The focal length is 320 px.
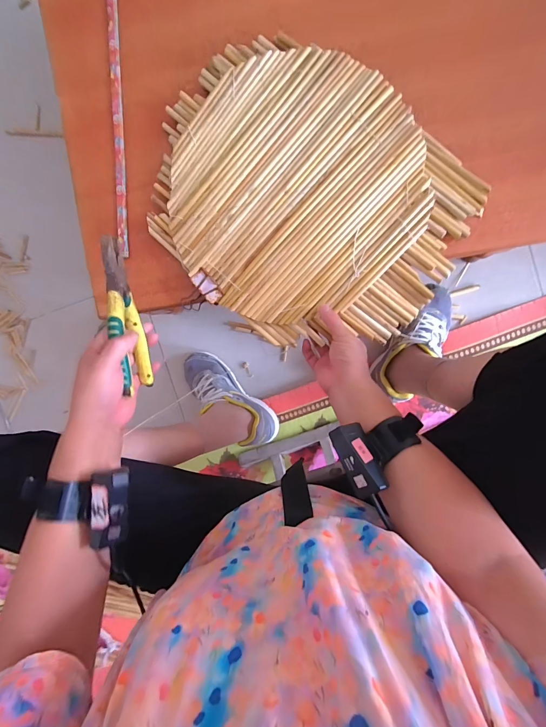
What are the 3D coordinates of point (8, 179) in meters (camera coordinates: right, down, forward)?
(-0.655, -0.456, 0.784)

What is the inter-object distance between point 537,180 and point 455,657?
1.739 ft

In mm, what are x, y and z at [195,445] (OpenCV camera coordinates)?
(-133, 142, 545)

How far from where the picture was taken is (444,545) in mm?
271

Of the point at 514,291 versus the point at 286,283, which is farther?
the point at 514,291

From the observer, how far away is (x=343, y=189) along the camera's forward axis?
0.420 metres

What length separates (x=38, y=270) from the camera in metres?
0.784

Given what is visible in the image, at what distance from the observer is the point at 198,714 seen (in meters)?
0.170

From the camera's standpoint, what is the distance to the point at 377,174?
16.22 inches

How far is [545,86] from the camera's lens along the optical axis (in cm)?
40.1

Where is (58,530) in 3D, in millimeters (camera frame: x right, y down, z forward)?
(-201, 157, 296)

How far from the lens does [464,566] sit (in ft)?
0.840

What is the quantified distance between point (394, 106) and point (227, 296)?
0.323m

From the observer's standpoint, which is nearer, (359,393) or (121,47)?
(359,393)

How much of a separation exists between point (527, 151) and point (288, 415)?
57.1cm

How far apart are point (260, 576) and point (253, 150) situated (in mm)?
496

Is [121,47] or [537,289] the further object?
[537,289]

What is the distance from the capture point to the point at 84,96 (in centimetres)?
47.7

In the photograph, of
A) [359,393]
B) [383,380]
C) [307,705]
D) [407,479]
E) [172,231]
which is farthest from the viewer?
[383,380]

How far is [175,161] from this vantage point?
0.447m

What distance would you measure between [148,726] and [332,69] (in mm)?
636

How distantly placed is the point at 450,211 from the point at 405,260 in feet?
0.269

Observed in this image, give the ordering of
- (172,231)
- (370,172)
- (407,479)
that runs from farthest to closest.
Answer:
(172,231) → (370,172) → (407,479)
